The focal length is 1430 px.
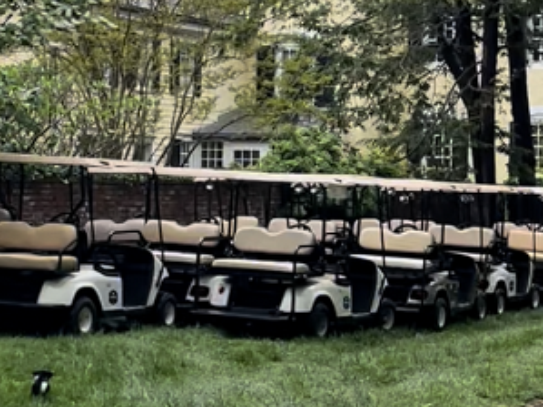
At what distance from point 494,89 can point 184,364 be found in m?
14.4

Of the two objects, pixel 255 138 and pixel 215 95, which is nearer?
pixel 215 95

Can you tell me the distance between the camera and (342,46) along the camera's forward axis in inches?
1018

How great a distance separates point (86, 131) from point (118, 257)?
8024mm

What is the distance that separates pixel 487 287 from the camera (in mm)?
19380

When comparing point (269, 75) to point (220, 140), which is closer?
point (269, 75)

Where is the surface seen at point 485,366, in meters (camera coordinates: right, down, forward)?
(2.11, 1.60, 13.98)

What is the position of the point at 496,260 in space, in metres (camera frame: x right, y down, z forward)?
(3.22, 0.82, 20.29)

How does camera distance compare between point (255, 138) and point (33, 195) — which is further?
point (255, 138)

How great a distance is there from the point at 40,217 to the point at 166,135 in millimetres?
8784

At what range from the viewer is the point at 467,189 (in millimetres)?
19012

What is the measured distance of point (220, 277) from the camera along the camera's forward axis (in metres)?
16.1

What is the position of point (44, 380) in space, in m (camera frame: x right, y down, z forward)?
(-1.72, 1.34, 10.97)

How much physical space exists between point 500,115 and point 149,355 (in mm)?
19862

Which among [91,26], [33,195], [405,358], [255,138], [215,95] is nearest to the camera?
[405,358]

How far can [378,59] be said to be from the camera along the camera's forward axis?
25.5 m

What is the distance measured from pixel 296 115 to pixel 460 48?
11.2 feet

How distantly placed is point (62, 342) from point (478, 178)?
14146 mm

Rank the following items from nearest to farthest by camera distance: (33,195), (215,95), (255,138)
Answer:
(33,195)
(215,95)
(255,138)

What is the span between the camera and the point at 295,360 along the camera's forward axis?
46.0 feet

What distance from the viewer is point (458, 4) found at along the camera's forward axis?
77.9ft

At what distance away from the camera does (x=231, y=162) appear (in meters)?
35.6

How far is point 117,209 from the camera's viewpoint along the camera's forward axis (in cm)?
2161
